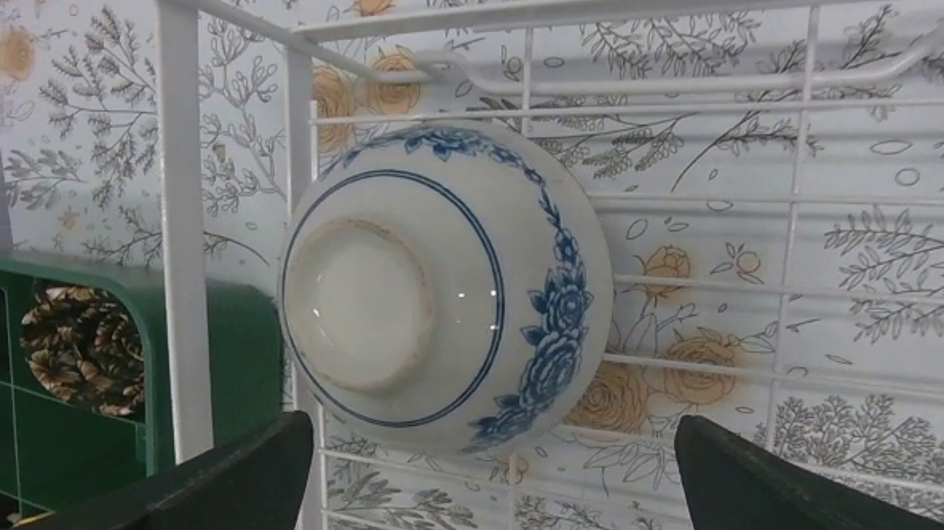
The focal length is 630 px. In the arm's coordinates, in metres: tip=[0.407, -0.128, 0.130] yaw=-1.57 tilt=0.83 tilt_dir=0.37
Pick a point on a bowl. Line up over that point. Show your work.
Bowl: at (444, 292)
Where the gripper would land: (545, 398)
Offset right in the image: about -0.020 m
Offset up in the image: about 0.032 m
Image right, in the arm's axes = (cos(yaw), sin(yaw)) = (cos(-1.57), sin(-1.57)) = (0.001, -1.000)
Image up, in the arm's axes = (-sin(yaw), cos(yaw)) = (1.000, 0.001)
Move = offset right * image right + offset up * image up = -0.020 * (0.001, -1.000) + 0.032 * (1.000, 0.001) = (0.032, 0.020) m
Target = tip + move = (0.407, -0.128) + (0.032, 0.020) = (0.439, -0.108) m
Distance to move = sqrt(0.032^2 + 0.020^2) = 0.038 m
Already lined up (within 0.02 m)? 0.038 >= 0.02, so no
